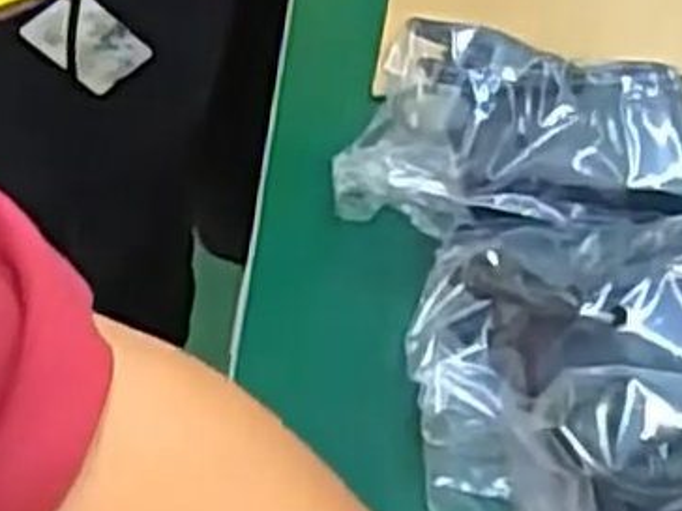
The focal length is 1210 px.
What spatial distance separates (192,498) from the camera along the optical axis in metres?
0.294

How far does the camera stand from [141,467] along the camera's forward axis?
0.986 ft

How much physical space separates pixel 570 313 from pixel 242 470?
0.310 ft

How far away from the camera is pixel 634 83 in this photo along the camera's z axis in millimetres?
384

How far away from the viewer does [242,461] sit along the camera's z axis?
11.91 inches

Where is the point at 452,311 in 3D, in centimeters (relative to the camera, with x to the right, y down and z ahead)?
(3.2, 1.6, 34.4)

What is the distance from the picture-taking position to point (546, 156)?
1.207ft

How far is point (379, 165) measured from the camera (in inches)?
15.31

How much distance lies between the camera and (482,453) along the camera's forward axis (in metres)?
0.348

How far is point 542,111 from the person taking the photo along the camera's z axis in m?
0.379

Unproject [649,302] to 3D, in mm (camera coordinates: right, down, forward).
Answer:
(82, 13, 318)

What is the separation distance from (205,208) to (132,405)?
0.357m

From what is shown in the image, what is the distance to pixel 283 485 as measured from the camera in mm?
297

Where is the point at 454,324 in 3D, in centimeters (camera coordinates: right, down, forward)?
(3.2, 1.9, 34.4)
